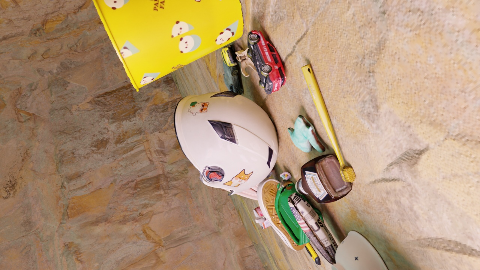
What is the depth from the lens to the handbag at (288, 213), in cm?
79.9
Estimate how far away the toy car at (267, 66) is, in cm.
61.0
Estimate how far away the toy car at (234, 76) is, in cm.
91.4
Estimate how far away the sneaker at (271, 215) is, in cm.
92.3
